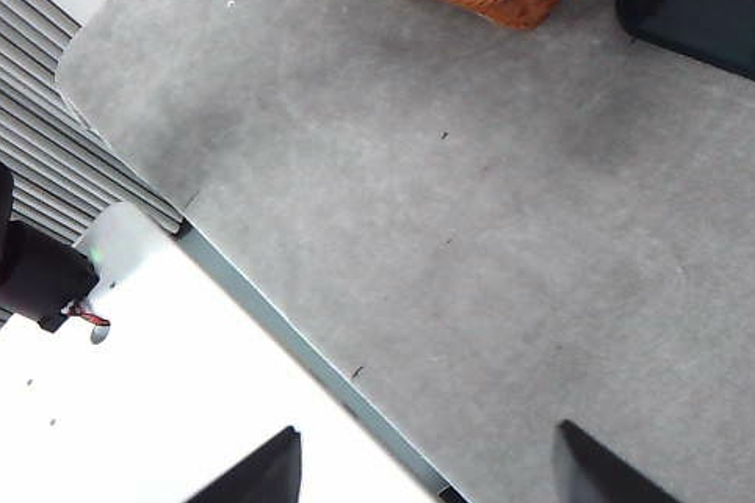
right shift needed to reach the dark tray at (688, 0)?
yes
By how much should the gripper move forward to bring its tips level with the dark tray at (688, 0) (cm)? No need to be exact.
32 cm
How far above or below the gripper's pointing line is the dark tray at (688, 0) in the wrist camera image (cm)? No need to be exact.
7 cm up
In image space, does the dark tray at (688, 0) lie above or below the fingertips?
above
